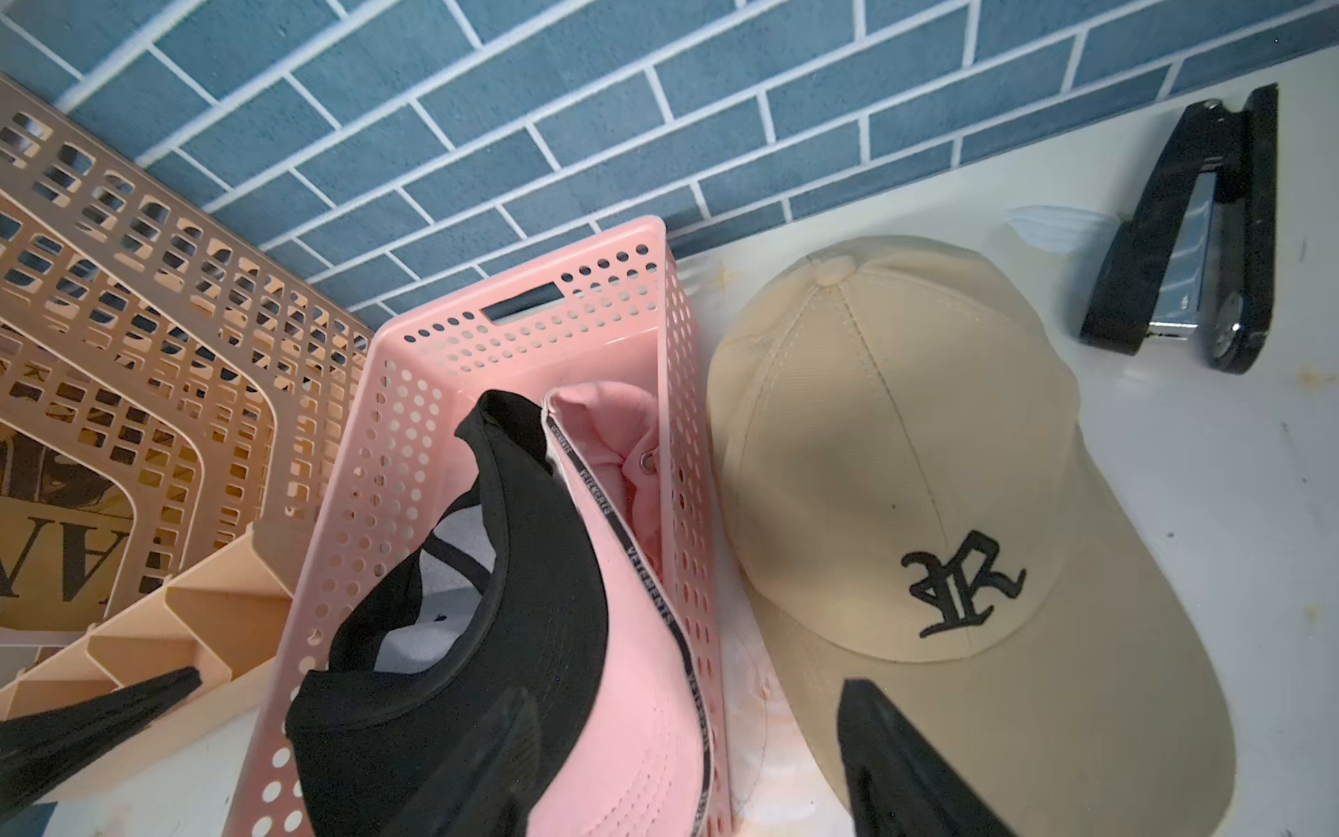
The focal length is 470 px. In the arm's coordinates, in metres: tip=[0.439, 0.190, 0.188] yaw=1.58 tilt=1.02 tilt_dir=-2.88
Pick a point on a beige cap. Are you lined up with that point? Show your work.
Beige cap: at (906, 471)
Spot straight below the gripper: (807, 711)
Error right in the picture ≈ 0.060 m
Error up in the picture ≈ 0.079 m
Picture right, in the arm's axes = (cos(yaw), sin(yaw)) = (cos(1.58), sin(1.58)) = (-0.009, 1.000)
Picture up, in the arm's axes = (-sin(yaw), cos(yaw)) = (-1.000, -0.009)
Move = error right × picture right + error up × picture up = 0.060 × (-0.009, 1.000) + 0.079 × (-1.000, -0.009) = (-0.080, 0.059) m
Goal = tip + move = (0.439, 0.190) + (-0.080, 0.059) = (0.359, 0.249) m
Length of the move = √((-0.080)² + 0.059²) = 0.099 m
Lined up (within 0.02 m)? 0.099 ≥ 0.02, so no
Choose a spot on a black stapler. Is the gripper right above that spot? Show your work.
Black stapler: at (1188, 239)
Spot straight below the gripper: (807, 711)
Error right in the picture ≈ 0.225 m
Error up in the picture ≈ 0.207 m
Picture right, in the arm's axes = (cos(yaw), sin(yaw)) = (cos(1.58), sin(1.58)) = (-0.009, 1.000)
Picture up, in the arm's axes = (-sin(yaw), cos(yaw)) = (-1.000, -0.009)
Move = error right × picture right + error up × picture up = 0.225 × (-0.009, 1.000) + 0.207 × (-1.000, -0.009) = (-0.209, 0.223) m
Goal = tip + move = (0.439, 0.190) + (-0.209, 0.223) = (0.230, 0.413) m
Length of the move = √((-0.209)² + 0.223²) = 0.306 m
Lined up (within 0.02 m)? 0.306 ≥ 0.02, so no
